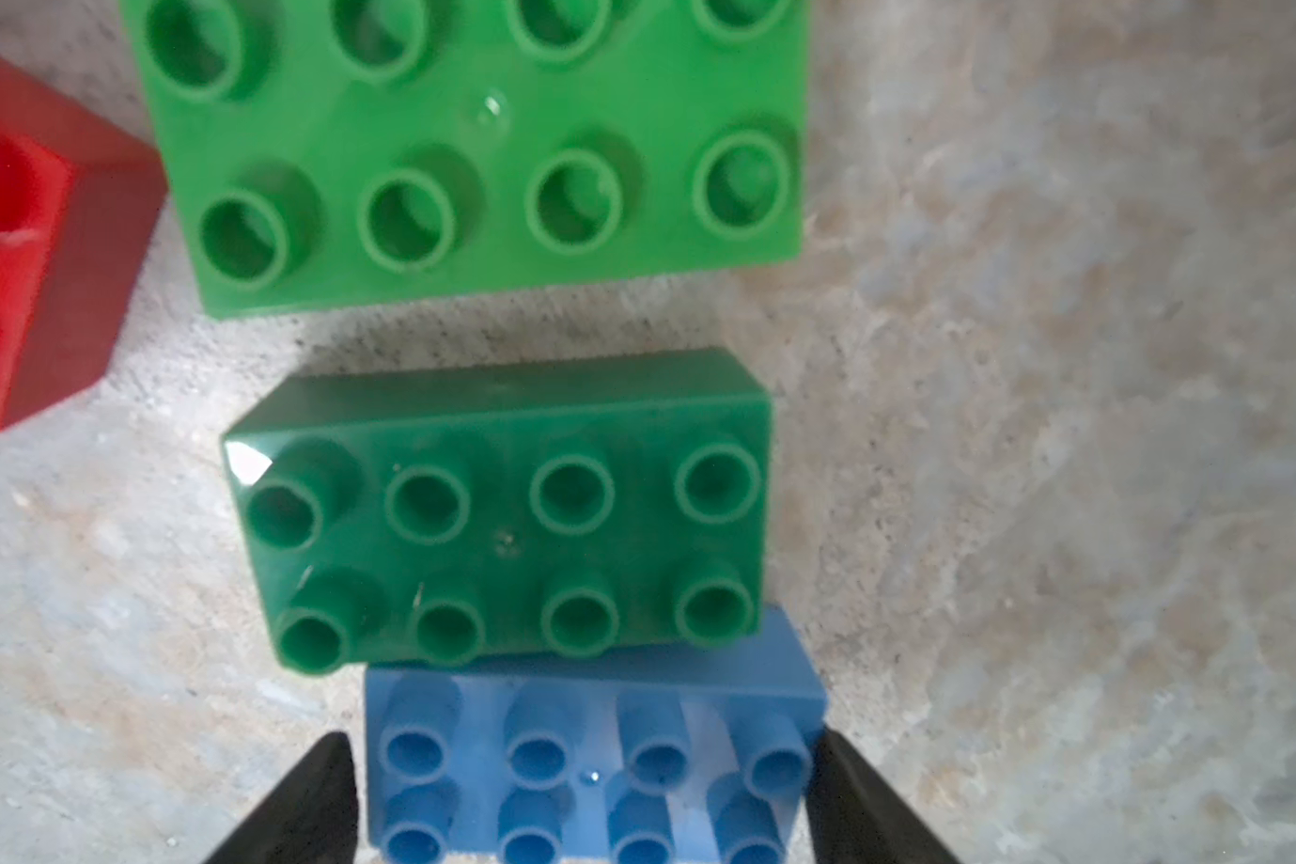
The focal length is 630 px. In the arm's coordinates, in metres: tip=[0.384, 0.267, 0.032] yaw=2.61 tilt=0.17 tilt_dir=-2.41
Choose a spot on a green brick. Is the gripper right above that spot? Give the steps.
Green brick: at (500, 509)
Where the gripper would land: (577, 756)
Error right in the picture ≈ -0.010 m
Error up in the picture ≈ 0.042 m
Picture right, in the arm's axes = (cos(yaw), sin(yaw)) = (cos(2.61), sin(2.61)) = (-0.862, 0.507)
Picture up, in the arm's axes = (-sin(yaw), cos(yaw)) = (-0.507, -0.862)
Move = error right × picture right + error up × picture up = -0.010 × (-0.862, 0.507) + 0.042 × (-0.507, -0.862) = (-0.013, -0.041) m
New position = tip + move = (0.384, 0.267) + (-0.013, -0.041) = (0.371, 0.226) m
Length of the move = √((-0.013)² + (-0.041)²) = 0.043 m
Lined up (within 0.02 m)? 0.043 ≥ 0.02, so no
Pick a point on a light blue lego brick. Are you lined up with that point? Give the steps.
Light blue lego brick: at (638, 755)
Where the gripper would land: (577, 756)
Error right in the picture ≈ 0.008 m
Error up in the picture ≈ 0.010 m
Picture right, in the arm's axes = (cos(yaw), sin(yaw)) = (cos(2.61), sin(2.61)) = (-0.862, 0.507)
Picture up, in the arm's axes = (-sin(yaw), cos(yaw)) = (-0.507, -0.862)
Move = error right × picture right + error up × picture up = 0.008 × (-0.862, 0.507) + 0.010 × (-0.507, -0.862) = (-0.012, -0.005) m
New position = tip + move = (0.384, 0.267) + (-0.012, -0.005) = (0.372, 0.262) m
Length of the move = √((-0.012)² + (-0.005)²) = 0.013 m
Lined up (within 0.02 m)? 0.013 < 0.02, so yes
